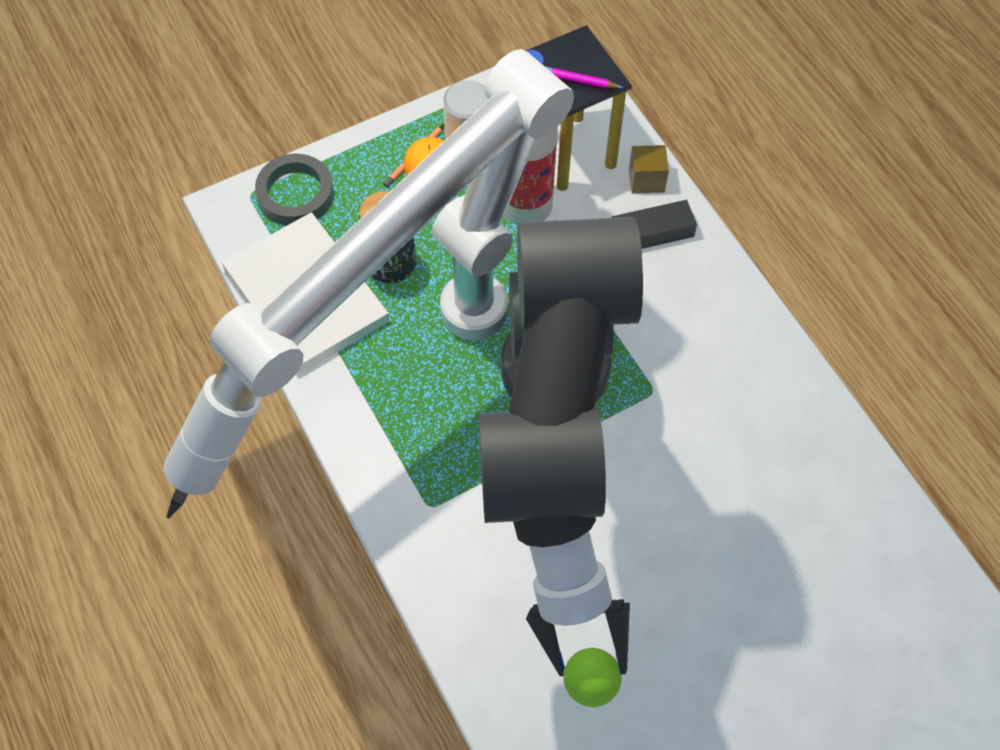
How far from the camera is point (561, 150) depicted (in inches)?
71.25

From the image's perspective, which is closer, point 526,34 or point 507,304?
point 507,304

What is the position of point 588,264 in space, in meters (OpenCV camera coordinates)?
(0.087, -0.108, 1.308)

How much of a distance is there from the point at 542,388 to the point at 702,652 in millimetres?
464

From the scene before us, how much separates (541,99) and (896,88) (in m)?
1.822

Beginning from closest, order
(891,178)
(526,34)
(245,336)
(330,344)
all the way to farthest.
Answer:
(245,336), (330,344), (891,178), (526,34)

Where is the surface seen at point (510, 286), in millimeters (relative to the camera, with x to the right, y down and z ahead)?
(13, -108, 1616)

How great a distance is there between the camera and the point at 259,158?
2.920 m

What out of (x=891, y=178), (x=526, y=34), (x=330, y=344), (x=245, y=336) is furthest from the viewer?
(x=526, y=34)

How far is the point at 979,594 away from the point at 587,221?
70.3 cm

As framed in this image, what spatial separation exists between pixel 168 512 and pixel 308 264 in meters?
0.425

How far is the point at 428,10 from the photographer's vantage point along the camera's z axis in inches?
122.86

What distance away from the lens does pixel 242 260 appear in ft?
5.923

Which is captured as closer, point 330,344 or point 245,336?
point 245,336

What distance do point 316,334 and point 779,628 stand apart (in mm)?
695

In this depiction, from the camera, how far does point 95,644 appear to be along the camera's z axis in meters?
2.413

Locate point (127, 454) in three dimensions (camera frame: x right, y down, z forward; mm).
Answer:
(-724, 155, 2589)

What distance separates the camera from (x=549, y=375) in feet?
4.278

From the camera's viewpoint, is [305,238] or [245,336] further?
[305,238]

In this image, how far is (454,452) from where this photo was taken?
1.699 m

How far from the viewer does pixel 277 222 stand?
6.106 ft

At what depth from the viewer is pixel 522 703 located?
1551 mm

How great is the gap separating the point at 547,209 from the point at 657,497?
0.442 metres
